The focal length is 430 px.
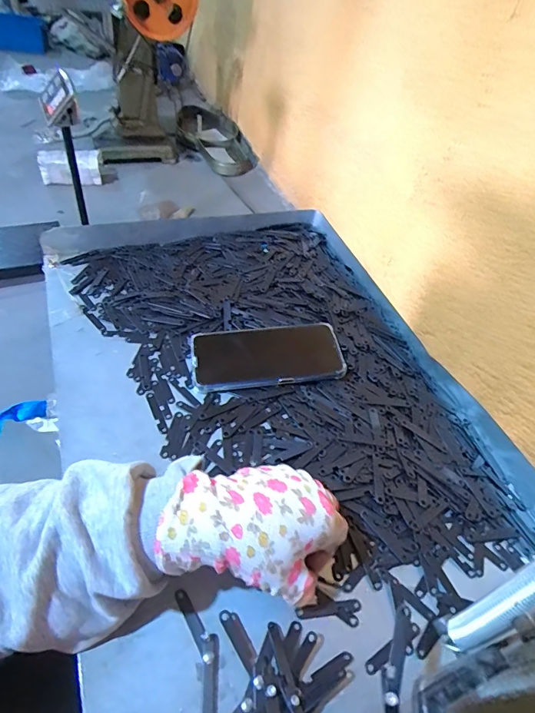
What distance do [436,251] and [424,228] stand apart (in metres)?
0.094

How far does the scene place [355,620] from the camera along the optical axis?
1.069 ft

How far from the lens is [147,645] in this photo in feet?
0.977

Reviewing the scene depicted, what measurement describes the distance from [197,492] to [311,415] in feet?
0.609

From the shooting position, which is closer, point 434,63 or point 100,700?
point 100,700

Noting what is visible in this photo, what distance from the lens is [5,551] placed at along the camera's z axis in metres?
0.268

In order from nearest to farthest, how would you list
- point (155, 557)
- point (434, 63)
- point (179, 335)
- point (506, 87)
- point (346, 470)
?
point (155, 557), point (346, 470), point (179, 335), point (506, 87), point (434, 63)

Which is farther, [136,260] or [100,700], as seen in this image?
[136,260]

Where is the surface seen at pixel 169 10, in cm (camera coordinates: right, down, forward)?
(-43.8, -154.8, 192.1)

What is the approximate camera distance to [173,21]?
6.542 ft

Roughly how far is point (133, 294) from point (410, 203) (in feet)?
4.243

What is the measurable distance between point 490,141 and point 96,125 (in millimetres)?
2077

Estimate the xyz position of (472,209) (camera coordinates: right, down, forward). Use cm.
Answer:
(60.3, -43.3, 126.4)

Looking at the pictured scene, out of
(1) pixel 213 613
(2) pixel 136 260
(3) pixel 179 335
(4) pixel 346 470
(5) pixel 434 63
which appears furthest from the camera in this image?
(5) pixel 434 63

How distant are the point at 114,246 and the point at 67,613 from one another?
1.487ft

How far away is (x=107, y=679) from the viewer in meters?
0.281

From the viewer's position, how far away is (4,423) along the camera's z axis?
567 millimetres

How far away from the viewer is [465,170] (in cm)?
127.6

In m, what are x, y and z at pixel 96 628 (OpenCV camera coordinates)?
(-0.112, 0.178, 0.281)

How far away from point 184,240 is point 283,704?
0.542m

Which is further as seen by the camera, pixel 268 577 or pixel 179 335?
pixel 179 335

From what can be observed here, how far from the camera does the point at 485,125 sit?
1190 mm

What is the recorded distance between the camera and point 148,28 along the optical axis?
1.899 meters
